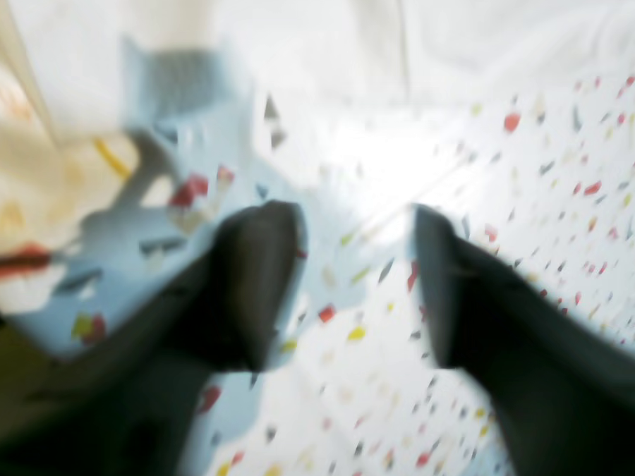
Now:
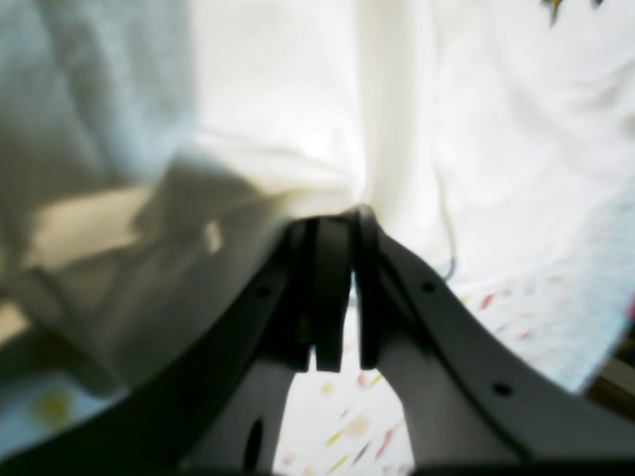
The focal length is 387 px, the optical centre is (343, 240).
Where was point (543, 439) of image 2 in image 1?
on the gripper
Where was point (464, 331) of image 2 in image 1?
on the gripper
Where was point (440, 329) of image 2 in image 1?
on the gripper
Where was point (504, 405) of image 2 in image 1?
on the gripper
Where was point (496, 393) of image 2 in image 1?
on the gripper
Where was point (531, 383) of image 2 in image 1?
on the gripper
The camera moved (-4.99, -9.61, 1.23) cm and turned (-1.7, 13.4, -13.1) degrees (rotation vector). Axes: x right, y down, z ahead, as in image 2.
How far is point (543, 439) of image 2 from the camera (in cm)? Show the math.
Match in image 1: it moves with the camera, so can't triangulate
Depth ~ 5.0 cm
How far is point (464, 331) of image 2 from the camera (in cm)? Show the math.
Match in image 1: it moves with the camera, so can't triangulate
Depth ~ 7.1 cm
